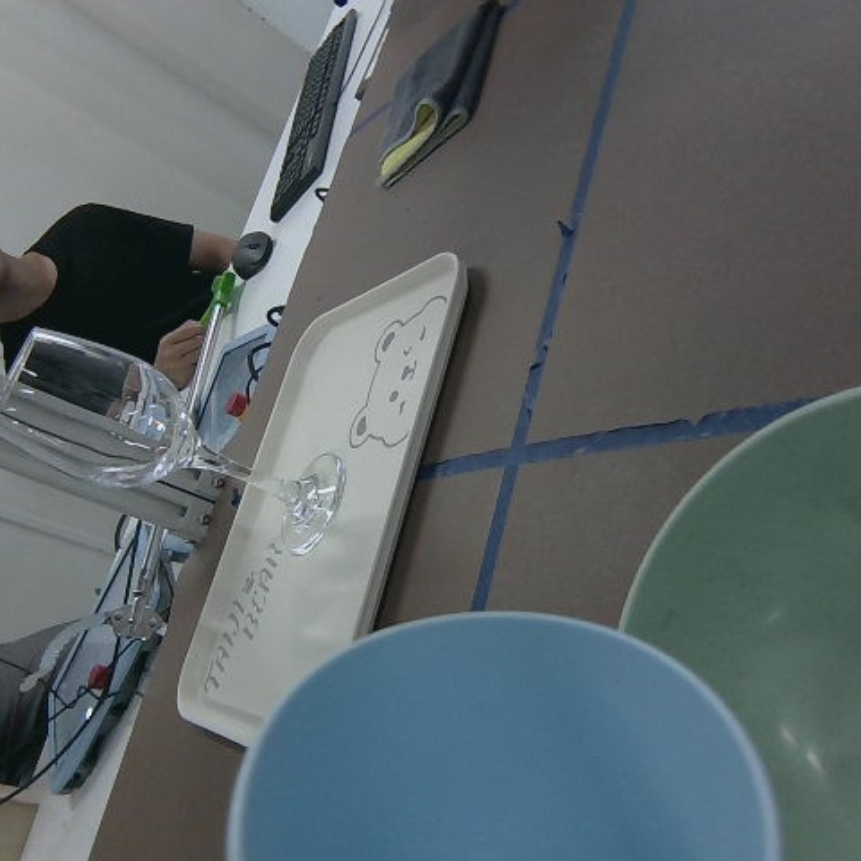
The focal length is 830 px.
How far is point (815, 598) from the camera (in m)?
0.230
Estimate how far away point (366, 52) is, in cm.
130.2
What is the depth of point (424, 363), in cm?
50.8
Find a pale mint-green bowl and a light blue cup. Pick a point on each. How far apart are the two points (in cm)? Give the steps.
Pale mint-green bowl: pixel (824, 578), depth ≈ 22.9 cm
Light blue cup: pixel (546, 779), depth ≈ 18.5 cm
Offset across the image ≈ 9.0 cm
Depth offset = 22.9 - 18.5 = 4.4 cm
Distance = √(offset across the image² + depth offset²) = √(9.0² + 4.4²) = 10.0 cm
